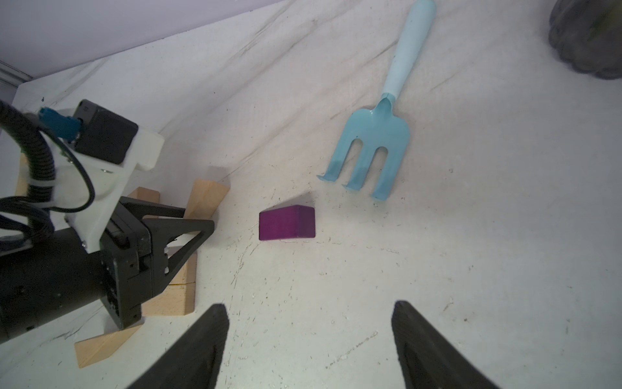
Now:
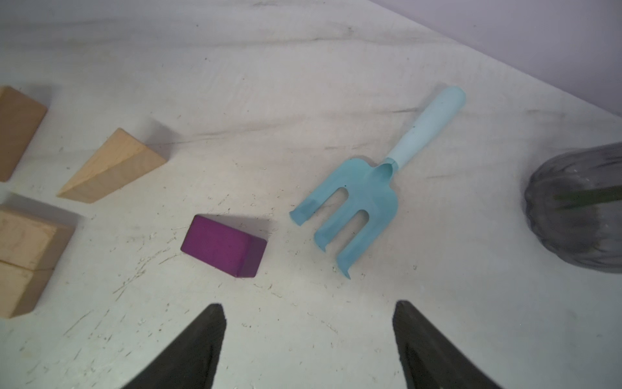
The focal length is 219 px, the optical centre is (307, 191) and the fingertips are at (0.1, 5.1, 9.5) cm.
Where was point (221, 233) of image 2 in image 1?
[278, 214]
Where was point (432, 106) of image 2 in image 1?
[406, 29]
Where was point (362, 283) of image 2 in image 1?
[404, 205]
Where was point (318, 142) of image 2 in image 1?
[323, 117]
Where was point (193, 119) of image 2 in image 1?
[234, 152]
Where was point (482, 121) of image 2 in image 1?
[468, 9]
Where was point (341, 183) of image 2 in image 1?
[353, 136]
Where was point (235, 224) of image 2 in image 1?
[286, 205]
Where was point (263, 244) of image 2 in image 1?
[312, 211]
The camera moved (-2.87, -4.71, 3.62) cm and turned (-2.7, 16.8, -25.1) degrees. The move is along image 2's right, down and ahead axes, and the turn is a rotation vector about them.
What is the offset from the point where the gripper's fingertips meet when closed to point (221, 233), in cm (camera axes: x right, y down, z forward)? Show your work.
Same point in image 1: (278, 214)
Lens distortion: small
With the camera's turn undone = (278, 214) rotated by (2.7, -16.8, 25.1) degrees = (205, 175)
Shift in y = 175 - 233 = -58 px
Pixels from centre = 175 - 191 = -16 px
Depth = (focal length * move down - pixels from centre * move ahead) / shift = (219 * (-4.71) - (-16) * 3.62) / (-58) = (-1031.49 - (-57.92)) / (-58) = -973.57 / (-58) = 16.8 cm
Right of the camera ~ -6.6 cm
Down from the camera ~ 3.0 cm
From the fingertips = (right, down, depth) - fingertips = (-6.6, 3.0, 16.8) - (0.1, 5.1, 9.5) = (-6.7, -2.1, 7.3) cm
Is that point where the fingertips would close? no
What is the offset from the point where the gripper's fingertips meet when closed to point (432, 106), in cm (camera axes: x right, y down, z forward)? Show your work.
Same point in image 1: (406, 29)
Lens distortion: small, but non-square pixels can throw off triangulation
Depth by eye ~ 21.3 cm
Right of the camera ~ 12.3 cm
Down from the camera ~ -7.7 cm
From the fingertips = (right, down, depth) - fingertips = (12.3, -7.7, 21.3) - (0.1, 5.1, 9.5) = (12.2, -12.8, 11.8) cm
Is that point where the fingertips would close? no
